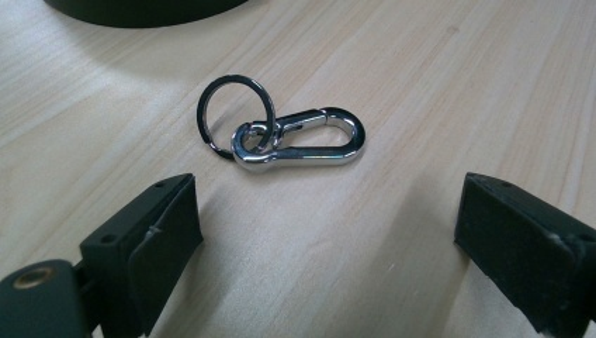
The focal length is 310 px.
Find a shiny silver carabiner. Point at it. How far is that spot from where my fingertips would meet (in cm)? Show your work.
Where the fingertips would meet: at (324, 189), depth: about 11.4 cm
Shiny silver carabiner: at (293, 157), depth: about 10.9 cm
Forward = object depth - fingertip depth = 10.9 - 11.4 = -0.5 cm
Right of the fingertips: about -1.1 cm
Down from the fingertips: about -1.2 cm
Straight-line distance = sqrt(forward^2 + right^2 + down^2) = sqrt((-0.5)^2 + (-1.1)^2 + (-1.2)^2) = 1.7 cm
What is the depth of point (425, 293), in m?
0.093
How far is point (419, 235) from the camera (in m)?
0.102
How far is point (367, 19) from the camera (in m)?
0.153
